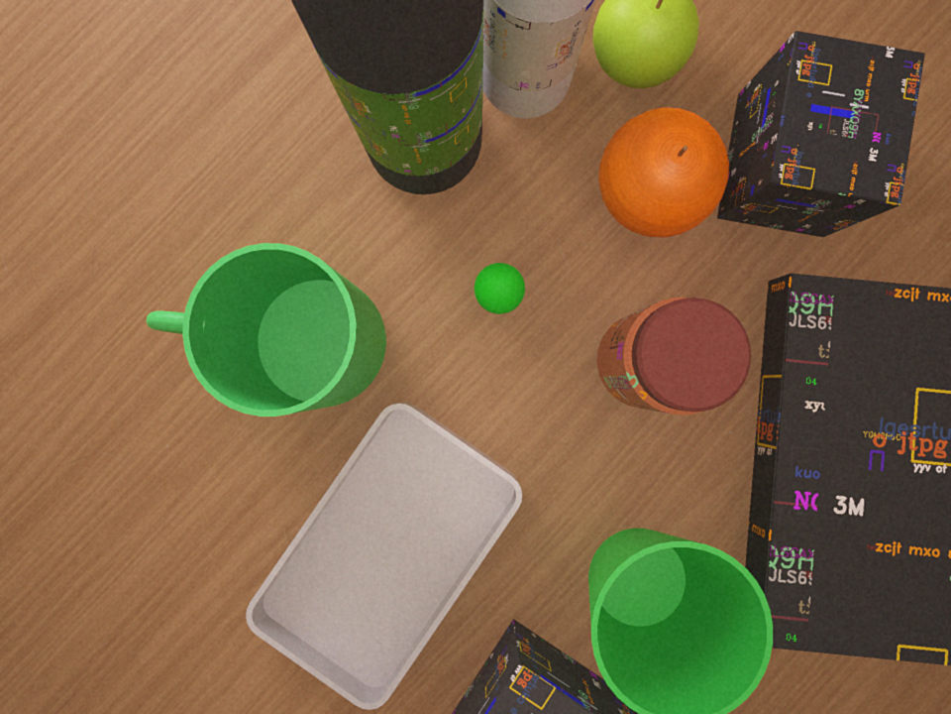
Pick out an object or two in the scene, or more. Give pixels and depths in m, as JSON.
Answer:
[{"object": "ball", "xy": [499, 288], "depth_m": 0.392}, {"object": "jar", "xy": [676, 356], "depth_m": 0.319}]

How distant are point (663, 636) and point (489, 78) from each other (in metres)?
0.353

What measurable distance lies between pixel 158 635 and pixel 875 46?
1.774 ft

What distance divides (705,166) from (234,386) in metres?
0.281

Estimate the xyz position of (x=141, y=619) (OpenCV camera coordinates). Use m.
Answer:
(-0.213, 0.167, 0.418)

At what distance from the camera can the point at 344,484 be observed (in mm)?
417

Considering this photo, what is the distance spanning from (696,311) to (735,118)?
0.582ft

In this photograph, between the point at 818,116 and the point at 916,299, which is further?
the point at 916,299

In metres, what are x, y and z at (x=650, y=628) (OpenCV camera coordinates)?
(0.109, 0.169, 0.409)

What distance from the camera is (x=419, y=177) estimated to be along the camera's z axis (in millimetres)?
389

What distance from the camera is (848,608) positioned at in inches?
15.18

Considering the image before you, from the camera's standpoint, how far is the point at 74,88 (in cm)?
43.0

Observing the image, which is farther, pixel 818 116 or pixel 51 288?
pixel 51 288

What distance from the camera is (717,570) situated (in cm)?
36.2

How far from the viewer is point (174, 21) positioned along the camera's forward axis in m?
0.431

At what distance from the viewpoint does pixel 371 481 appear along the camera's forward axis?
0.417 metres

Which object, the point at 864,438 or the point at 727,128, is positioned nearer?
the point at 864,438

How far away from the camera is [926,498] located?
1.271 feet
